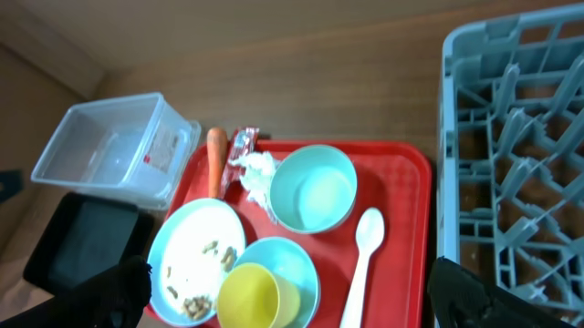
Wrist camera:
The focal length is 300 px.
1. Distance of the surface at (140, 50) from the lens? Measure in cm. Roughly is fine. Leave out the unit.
77
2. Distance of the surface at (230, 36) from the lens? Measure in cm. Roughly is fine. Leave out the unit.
65
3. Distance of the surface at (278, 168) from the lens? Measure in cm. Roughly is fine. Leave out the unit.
41
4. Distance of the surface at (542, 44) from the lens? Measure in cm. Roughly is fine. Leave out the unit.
32
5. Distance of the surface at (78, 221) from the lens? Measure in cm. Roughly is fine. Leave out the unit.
64
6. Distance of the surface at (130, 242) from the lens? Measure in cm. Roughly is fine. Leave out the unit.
50
